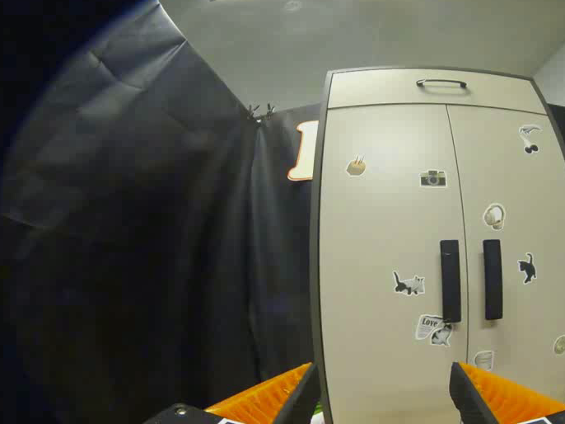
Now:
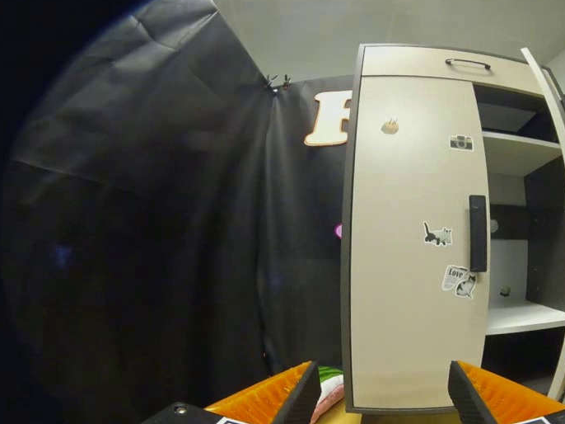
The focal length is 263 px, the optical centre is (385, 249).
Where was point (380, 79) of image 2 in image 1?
[347, 111]
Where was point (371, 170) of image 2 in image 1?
[337, 216]
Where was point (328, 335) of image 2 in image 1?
hidden
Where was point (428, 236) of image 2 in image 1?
[399, 286]
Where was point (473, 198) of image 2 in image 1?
[444, 243]
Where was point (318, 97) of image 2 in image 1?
[300, 128]
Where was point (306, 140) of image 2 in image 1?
[290, 175]
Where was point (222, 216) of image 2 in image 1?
[209, 254]
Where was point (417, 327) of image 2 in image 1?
[391, 374]
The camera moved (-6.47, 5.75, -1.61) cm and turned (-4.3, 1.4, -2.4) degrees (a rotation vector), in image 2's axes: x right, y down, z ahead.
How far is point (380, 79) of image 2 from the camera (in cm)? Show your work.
In image 1: (347, 111)
Lens distortion: too large to triangulate
Depth by eye: about 46.1 cm
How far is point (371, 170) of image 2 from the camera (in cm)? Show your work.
In image 1: (337, 216)
Lens distortion: too large to triangulate
Depth by eye: about 44.9 cm
